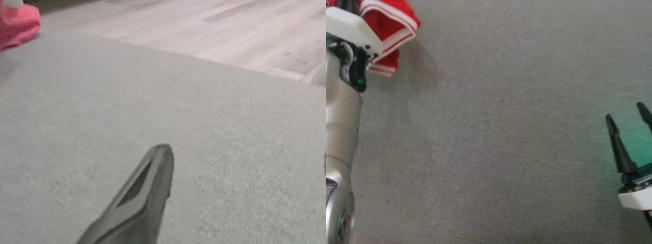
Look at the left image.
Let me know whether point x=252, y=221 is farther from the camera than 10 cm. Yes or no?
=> yes
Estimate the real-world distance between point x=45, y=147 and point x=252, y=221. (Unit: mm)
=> 157 mm
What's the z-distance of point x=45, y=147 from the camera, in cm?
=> 27.8 cm
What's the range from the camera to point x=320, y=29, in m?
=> 1.595 m
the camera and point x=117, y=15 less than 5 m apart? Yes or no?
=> yes
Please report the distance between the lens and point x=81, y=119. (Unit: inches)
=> 12.0 in
